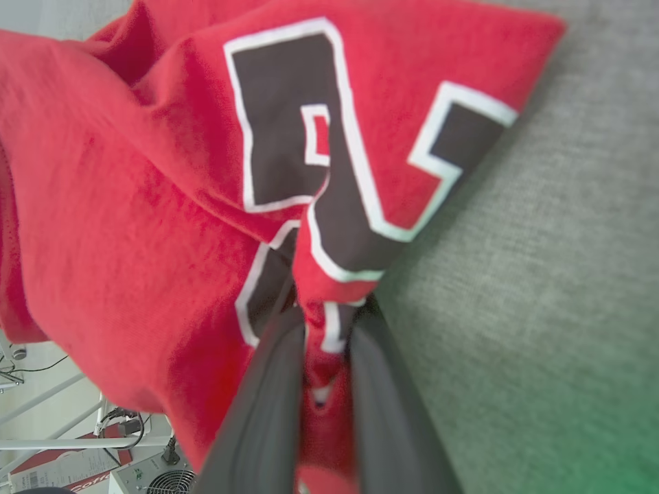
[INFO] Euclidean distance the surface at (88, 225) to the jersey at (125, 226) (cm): 2.0
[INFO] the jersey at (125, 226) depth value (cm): 11.1
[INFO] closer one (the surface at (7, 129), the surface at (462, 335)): surface at (462, 335)
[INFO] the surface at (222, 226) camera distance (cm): 10.0
